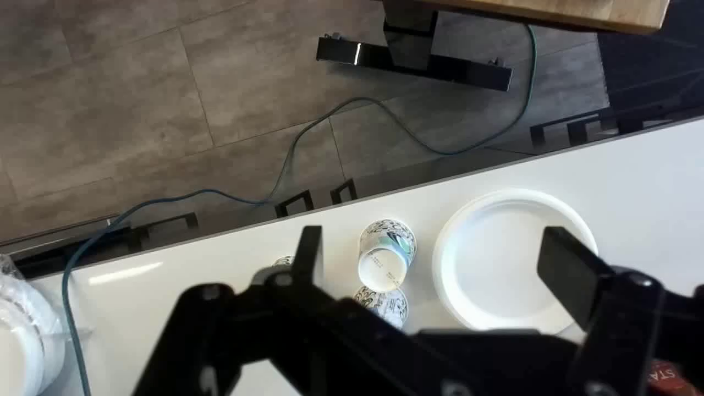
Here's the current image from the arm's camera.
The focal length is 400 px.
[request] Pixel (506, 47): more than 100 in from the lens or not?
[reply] no
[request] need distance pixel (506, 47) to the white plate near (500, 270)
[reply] 97.8 cm
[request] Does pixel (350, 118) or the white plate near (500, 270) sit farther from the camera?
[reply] pixel (350, 118)
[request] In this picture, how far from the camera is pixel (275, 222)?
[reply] 63.7 cm
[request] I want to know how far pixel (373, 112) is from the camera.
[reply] 142.8 cm
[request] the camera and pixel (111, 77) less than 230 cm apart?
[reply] yes
